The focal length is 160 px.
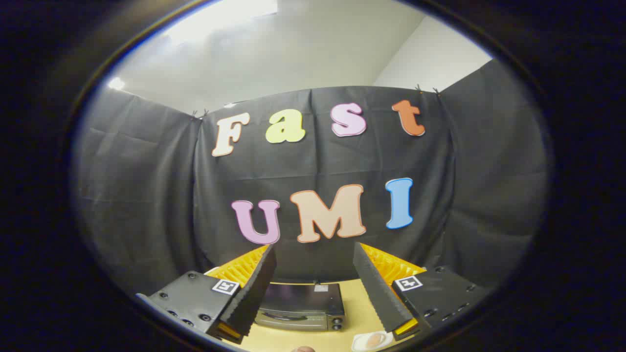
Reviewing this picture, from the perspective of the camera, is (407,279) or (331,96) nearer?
(407,279)

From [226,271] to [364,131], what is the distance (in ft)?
2.797

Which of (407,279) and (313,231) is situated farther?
(313,231)

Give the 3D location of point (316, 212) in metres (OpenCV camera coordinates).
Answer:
(0.000, 0.168, 0.756)

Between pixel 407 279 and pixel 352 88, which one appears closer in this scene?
pixel 407 279

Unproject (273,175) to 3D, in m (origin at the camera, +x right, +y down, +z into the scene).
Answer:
(-0.221, -0.042, 0.802)

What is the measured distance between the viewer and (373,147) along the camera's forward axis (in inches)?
30.24

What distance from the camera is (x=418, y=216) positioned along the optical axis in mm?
719

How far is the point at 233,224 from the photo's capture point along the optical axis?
81.3cm

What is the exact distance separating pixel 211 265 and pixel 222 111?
4.159 feet

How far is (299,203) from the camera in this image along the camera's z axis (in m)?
0.765

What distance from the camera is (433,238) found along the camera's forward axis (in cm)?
70.9

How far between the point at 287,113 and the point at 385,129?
0.552m

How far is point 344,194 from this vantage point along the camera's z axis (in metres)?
0.752

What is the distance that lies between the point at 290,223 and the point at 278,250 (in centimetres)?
19.5

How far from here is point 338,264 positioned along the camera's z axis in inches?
29.07

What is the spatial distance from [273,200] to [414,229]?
30.50 inches

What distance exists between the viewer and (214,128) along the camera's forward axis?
0.883m

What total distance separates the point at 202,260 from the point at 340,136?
1.291 metres

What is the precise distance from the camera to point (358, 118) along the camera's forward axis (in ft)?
2.574

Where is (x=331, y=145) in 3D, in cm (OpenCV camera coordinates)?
(7.6, -21.1, 78.6)
